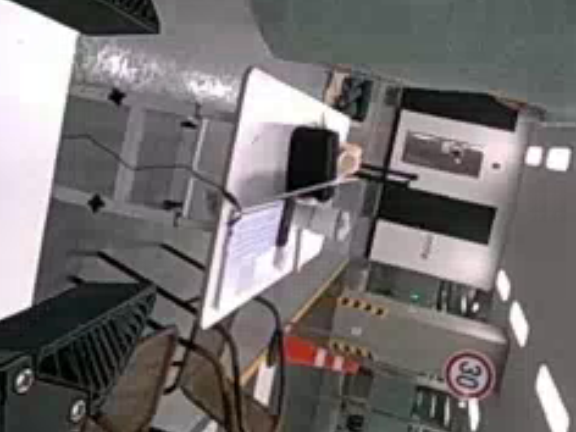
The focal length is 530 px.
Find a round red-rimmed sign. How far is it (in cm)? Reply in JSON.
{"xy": [469, 364], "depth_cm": 468.5}
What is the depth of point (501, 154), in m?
9.410
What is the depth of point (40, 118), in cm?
49.7
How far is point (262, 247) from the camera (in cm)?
144.4
